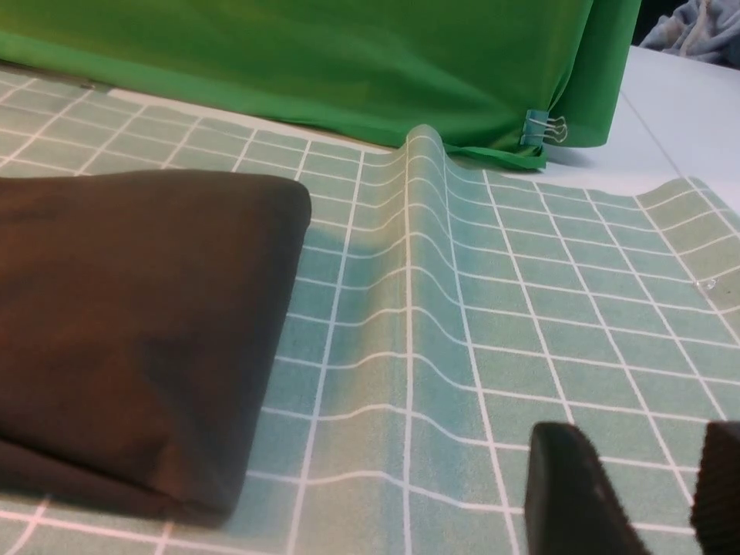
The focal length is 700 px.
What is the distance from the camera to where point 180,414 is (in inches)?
11.81

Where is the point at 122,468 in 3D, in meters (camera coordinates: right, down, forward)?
(-0.099, 0.077, 0.285)

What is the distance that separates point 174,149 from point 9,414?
1.087 ft

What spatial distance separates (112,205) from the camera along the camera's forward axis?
40.5 cm

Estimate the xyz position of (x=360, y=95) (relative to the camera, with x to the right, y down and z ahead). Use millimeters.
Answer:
(-9, -173, 672)

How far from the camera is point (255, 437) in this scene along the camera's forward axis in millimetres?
330

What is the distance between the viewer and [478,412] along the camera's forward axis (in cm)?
37.2

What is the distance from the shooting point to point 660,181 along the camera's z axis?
0.715 meters

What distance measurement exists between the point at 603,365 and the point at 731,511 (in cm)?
33.6

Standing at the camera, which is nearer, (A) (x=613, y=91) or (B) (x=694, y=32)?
(A) (x=613, y=91)

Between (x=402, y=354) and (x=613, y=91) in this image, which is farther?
(x=613, y=91)

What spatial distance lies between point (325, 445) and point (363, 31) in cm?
43.8

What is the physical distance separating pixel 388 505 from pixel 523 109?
47.6 cm

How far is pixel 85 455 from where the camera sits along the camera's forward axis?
0.934ft

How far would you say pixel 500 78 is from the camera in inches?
26.05

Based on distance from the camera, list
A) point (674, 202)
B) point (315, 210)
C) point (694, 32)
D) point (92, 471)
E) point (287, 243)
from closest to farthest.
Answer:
1. point (92, 471)
2. point (287, 243)
3. point (315, 210)
4. point (674, 202)
5. point (694, 32)

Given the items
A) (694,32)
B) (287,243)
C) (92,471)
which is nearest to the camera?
(92,471)

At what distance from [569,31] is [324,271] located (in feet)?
1.149

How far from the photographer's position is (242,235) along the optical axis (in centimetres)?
40.7

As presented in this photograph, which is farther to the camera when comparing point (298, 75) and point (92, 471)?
point (298, 75)

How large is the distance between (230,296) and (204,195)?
3.63 inches

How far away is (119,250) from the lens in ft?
1.215

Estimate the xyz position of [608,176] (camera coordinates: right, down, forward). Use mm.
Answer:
(241, -102, 704)
